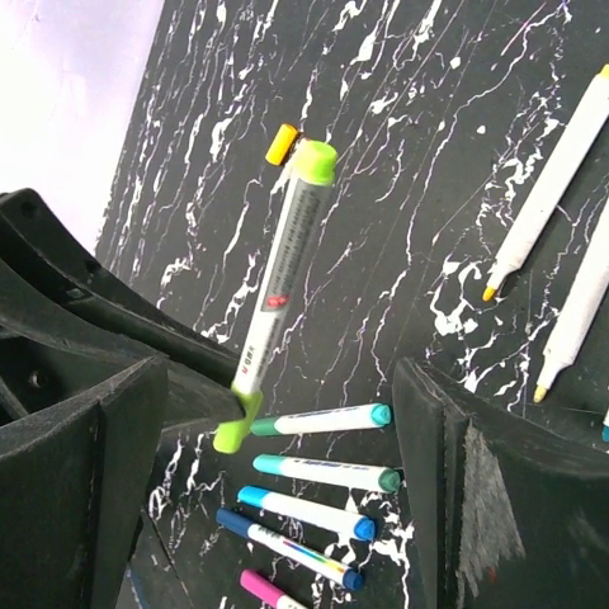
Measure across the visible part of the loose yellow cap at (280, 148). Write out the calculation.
Real size ≈ 3.3 cm
Opposite edges: (271, 164), (293, 126)
Size in pixels = √((293 − 271)² + (164 − 126)²) = 44 px
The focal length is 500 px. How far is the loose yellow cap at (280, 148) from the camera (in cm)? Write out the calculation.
Depth = focal length × real size ÷ size in pixels = 500 × 3.3 ÷ 44 = 37.5 cm
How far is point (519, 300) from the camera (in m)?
0.234
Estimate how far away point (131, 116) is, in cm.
68.4
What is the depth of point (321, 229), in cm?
34.6
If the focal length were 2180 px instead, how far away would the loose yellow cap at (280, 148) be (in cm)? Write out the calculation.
Depth = focal length × real size ÷ size in pixels = 2180 × 3.3 ÷ 44 = 163.5 cm
